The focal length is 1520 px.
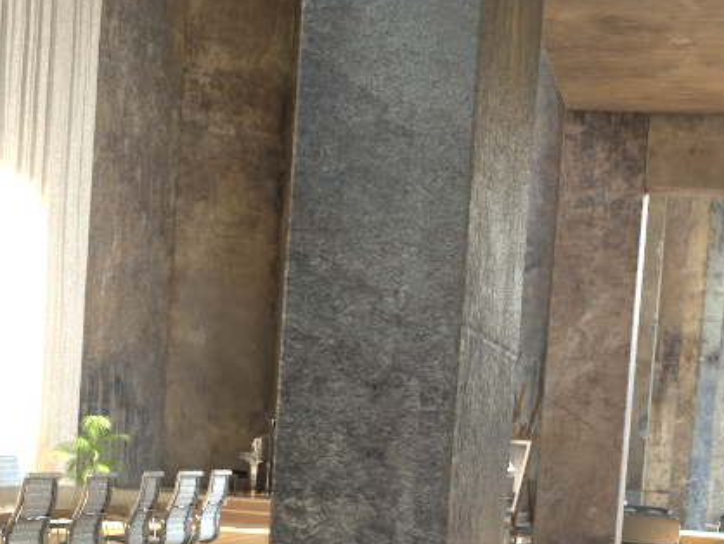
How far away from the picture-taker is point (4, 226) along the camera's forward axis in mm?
20026

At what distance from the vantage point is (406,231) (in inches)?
148

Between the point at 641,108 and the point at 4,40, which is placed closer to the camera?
the point at 641,108

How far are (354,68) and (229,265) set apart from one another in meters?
23.3

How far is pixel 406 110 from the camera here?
378 centimetres

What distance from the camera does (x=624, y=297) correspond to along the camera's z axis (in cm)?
1125

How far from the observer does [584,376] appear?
36.9ft

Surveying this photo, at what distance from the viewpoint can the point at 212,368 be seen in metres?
26.7

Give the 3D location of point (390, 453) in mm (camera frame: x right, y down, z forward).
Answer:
(69, 436, 3689)

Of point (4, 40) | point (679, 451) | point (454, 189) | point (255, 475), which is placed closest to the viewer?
point (454, 189)

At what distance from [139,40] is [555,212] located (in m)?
7.40

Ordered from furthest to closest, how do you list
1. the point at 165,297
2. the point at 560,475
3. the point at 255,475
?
the point at 165,297 → the point at 255,475 → the point at 560,475

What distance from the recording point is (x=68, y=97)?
71.8 feet

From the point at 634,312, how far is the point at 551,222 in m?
15.3

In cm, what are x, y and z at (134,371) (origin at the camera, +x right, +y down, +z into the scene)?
(-369, 162, 2493)

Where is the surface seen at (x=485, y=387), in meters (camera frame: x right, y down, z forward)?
(0.34, 0.31, 4.14)

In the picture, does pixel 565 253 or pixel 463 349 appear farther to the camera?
pixel 565 253

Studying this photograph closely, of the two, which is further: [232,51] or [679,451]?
[232,51]

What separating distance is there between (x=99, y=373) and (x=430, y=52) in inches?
799

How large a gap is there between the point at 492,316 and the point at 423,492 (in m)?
0.71

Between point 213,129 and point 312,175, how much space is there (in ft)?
76.8

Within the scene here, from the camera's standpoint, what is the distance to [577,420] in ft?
36.8

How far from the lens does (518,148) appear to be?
14.8 ft
